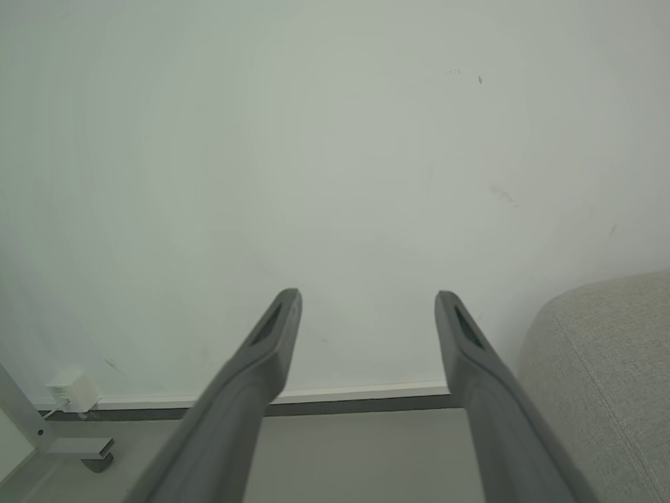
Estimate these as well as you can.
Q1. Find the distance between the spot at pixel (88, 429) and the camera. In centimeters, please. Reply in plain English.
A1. About 89.5 centimeters.

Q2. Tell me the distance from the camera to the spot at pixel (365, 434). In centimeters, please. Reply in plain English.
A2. Close to 66.6 centimeters.

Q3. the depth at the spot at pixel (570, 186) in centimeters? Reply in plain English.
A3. 46.8 centimeters from the camera.

